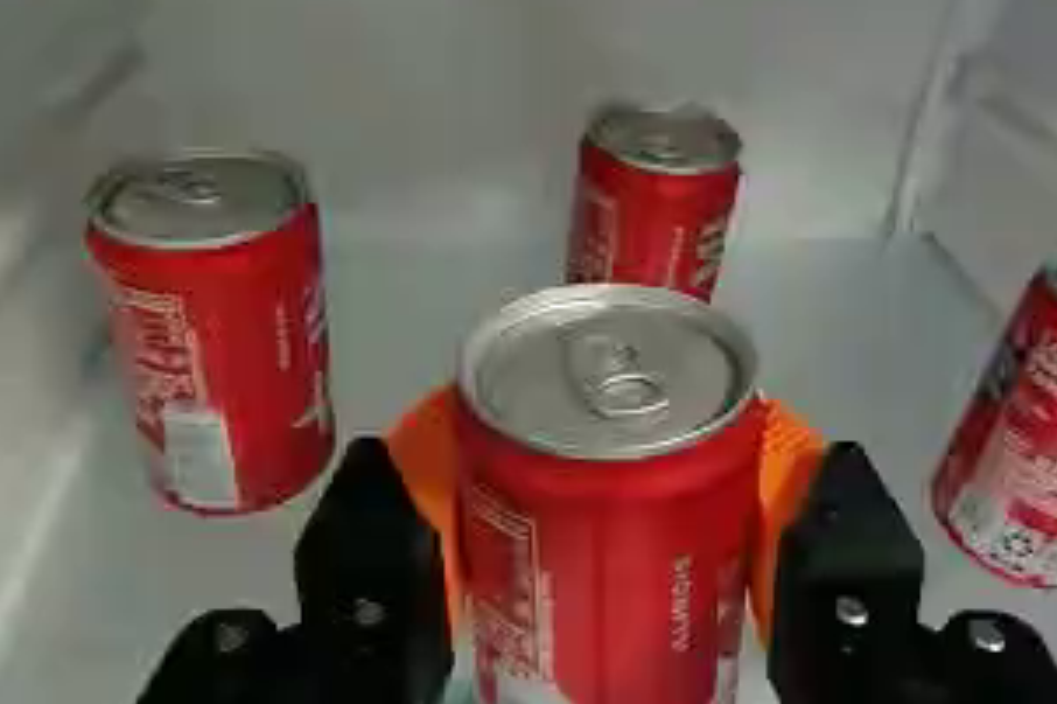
**I'd like the real length of the red can near (x=201, y=239), please. [cm] Return JSON.**
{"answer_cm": 10.7}

**Quick one: depth of the red can near (x=201, y=239)? [cm] Return JSON.**
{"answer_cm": 20.9}

